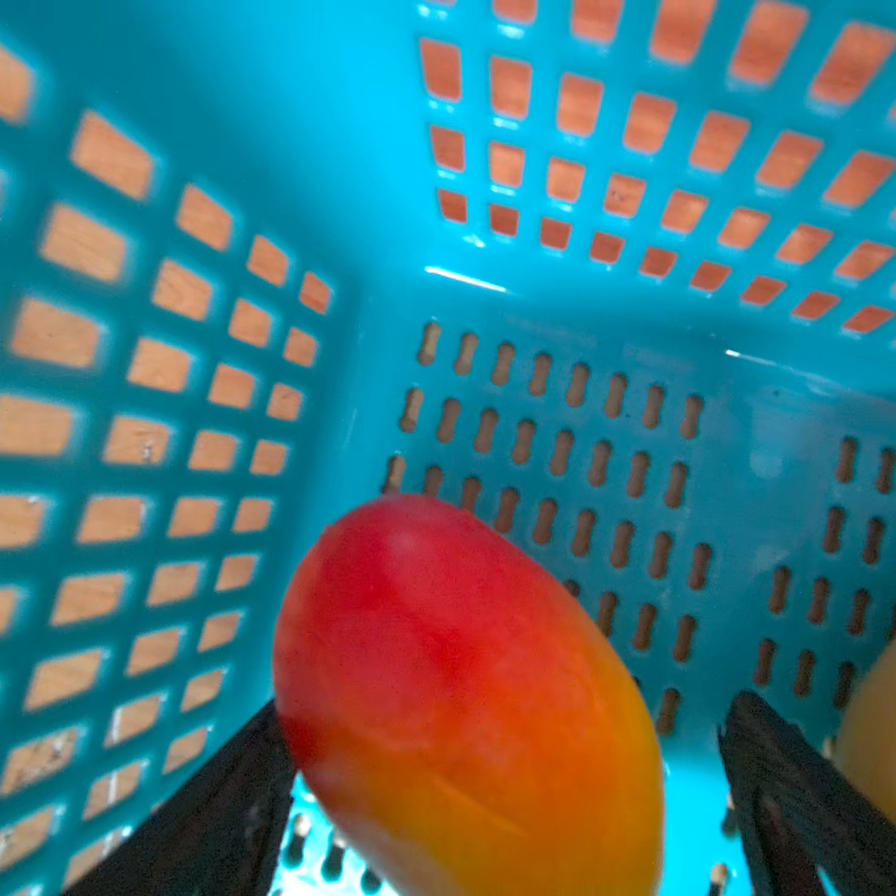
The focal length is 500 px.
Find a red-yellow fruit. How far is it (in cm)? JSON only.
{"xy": [473, 744], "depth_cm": 7.6}
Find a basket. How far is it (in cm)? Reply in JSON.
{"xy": [777, 296], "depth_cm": 9.9}
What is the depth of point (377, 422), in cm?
11.6
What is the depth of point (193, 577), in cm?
8.8
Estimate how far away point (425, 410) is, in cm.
11.7
